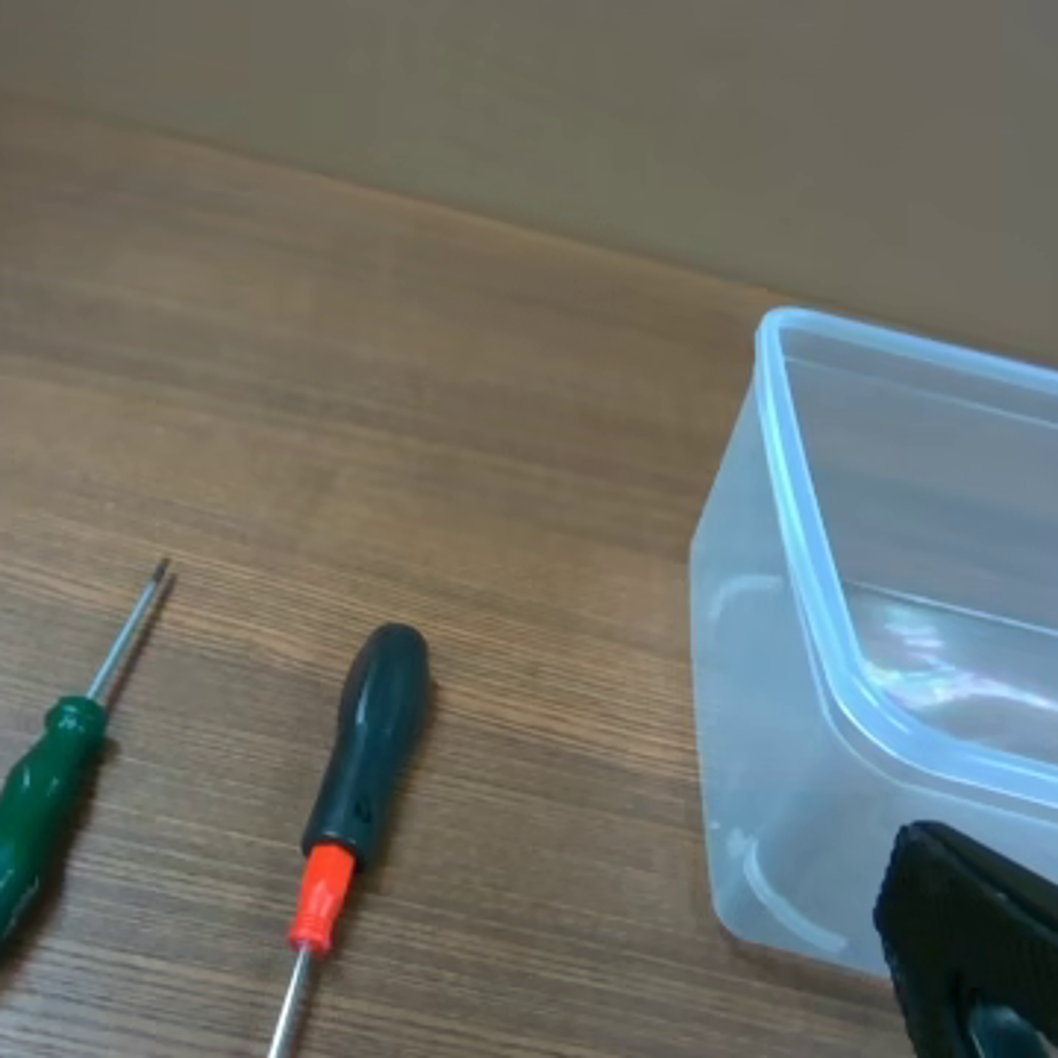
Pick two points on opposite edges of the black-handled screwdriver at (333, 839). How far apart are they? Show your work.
Physical size: about 1.9 cm
Edges: (304, 832), (378, 852)
Apparent size = sqrt((378 - 304)^2 + (852 - 832)^2) = 77 px
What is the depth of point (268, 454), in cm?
36.3
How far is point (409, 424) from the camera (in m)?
0.396
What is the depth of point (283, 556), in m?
0.322
